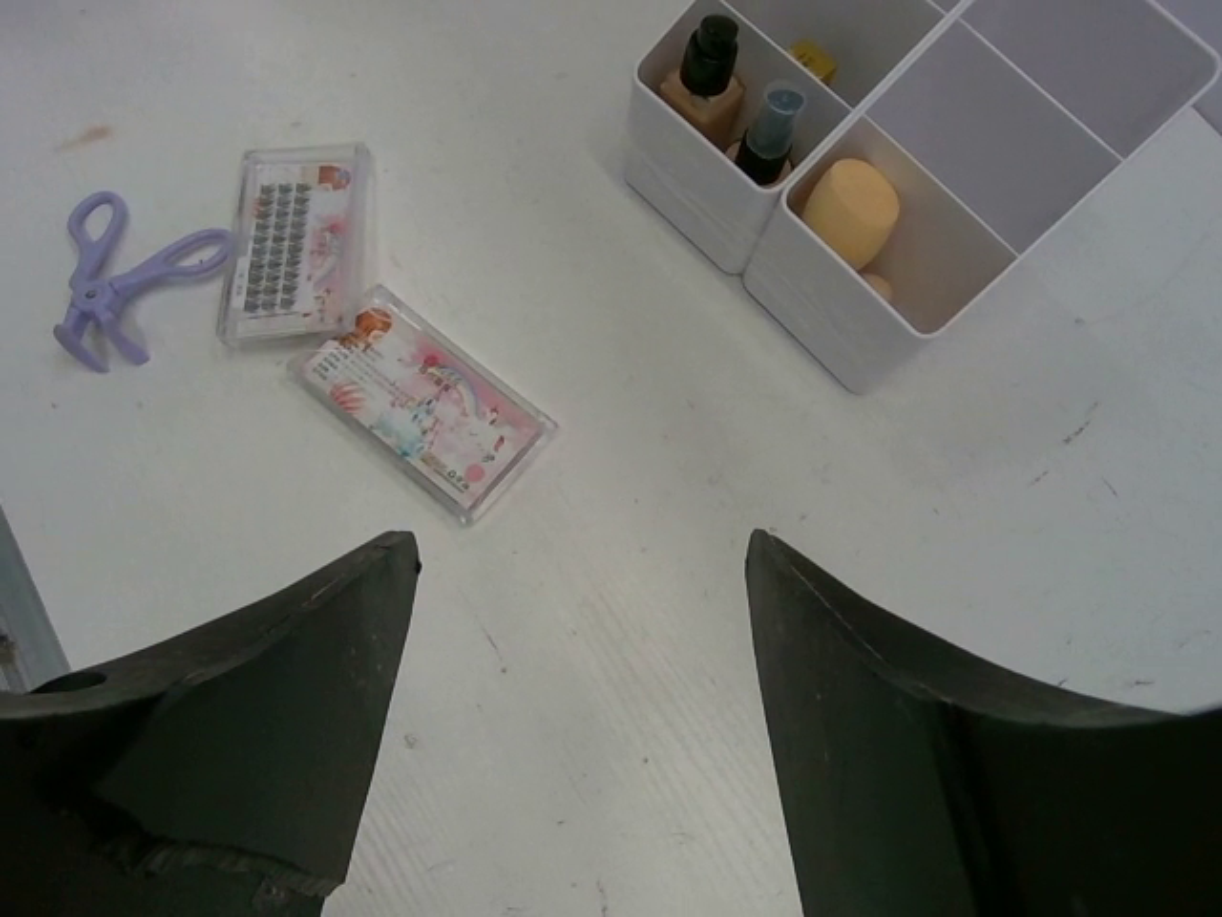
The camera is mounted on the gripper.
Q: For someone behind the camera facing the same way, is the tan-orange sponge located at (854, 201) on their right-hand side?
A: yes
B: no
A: A
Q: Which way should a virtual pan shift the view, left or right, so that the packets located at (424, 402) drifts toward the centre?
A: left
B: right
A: A
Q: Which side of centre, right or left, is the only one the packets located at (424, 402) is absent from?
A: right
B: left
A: A
